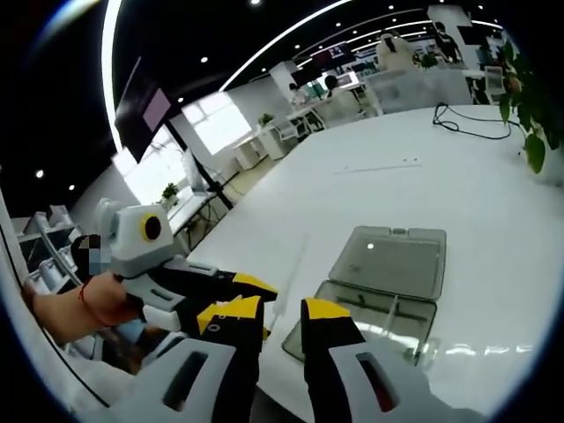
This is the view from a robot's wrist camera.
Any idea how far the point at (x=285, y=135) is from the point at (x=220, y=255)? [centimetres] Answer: 339.2 centimetres
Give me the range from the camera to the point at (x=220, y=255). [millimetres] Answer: 554 millimetres
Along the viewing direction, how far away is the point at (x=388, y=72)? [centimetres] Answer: 97.8 centimetres
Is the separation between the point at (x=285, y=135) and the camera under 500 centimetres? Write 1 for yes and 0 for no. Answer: 1
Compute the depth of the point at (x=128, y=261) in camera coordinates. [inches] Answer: 4.7 inches
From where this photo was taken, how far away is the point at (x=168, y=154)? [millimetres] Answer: 4025 millimetres
